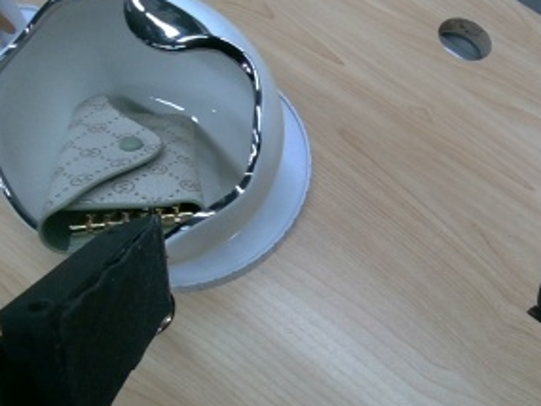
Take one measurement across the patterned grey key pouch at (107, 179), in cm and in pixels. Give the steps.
Physical span ~ 6.4 cm
Edge pixels: (56, 168), (202, 202)
Span in the image = sqrt((202 - 56)**2 + (202 - 168)**2) = 150 px
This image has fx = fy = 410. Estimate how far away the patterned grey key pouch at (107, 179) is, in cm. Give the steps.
Distance from the camera = focal length * physical span / span in the image = 410 * 6.4 / 150 = 17.5 cm
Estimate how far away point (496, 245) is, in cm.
28.7
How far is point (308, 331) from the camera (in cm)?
24.5
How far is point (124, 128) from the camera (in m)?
0.206
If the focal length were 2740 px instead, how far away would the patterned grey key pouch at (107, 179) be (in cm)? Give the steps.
Distance from the camera = focal length * physical span / span in the image = 2740 * 6.4 / 150 = 116.9 cm
